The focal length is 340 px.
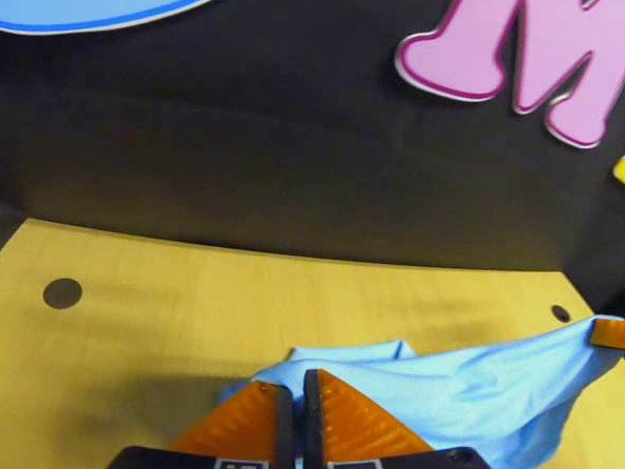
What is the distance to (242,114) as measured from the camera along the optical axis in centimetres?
27.7

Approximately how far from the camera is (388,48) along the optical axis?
22.9 centimetres

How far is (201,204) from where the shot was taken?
15.03 inches

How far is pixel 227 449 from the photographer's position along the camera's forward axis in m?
0.07

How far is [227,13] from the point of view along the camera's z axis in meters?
0.19

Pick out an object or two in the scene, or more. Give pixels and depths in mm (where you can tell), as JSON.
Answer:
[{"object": "yellow wooden table", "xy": [105, 362], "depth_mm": 289}, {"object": "light blue polo shirt", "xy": [473, 393]}]

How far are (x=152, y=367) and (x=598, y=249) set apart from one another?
2.889 feet

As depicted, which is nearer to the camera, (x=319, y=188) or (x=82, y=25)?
(x=82, y=25)

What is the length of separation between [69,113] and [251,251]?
1.048ft

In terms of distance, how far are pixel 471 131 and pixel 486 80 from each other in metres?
0.07

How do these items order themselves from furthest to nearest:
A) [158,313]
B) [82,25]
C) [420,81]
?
1. [158,313]
2. [420,81]
3. [82,25]

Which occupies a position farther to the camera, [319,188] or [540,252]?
[540,252]

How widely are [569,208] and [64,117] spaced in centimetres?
70.0

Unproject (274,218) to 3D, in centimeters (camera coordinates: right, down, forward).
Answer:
(-4.6, -2.2, 41.4)

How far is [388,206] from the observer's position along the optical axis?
40.3cm

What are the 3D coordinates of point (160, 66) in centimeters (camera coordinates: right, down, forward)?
(-12.3, -15.2, 22.3)

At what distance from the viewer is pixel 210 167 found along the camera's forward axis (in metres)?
0.33

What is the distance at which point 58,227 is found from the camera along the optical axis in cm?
41.4
